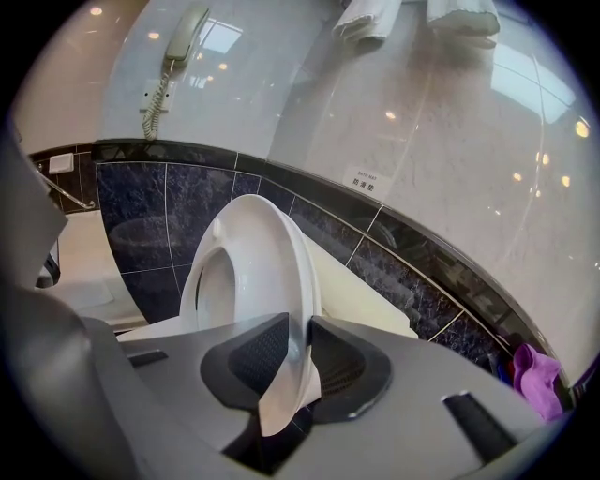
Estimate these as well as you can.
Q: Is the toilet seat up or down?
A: The toilet seat is raised.
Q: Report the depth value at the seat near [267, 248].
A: 13.5 centimeters
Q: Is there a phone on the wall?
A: Yes, there is.
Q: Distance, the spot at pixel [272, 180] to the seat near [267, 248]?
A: 41.8 centimeters
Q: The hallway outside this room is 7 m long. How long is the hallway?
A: 7 m
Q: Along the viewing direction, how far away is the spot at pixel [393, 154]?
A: 20.7 centimeters
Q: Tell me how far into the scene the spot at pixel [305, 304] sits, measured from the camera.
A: 10.5 centimeters
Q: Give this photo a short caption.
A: Gripper at a toilet seat in a tiled bathroom
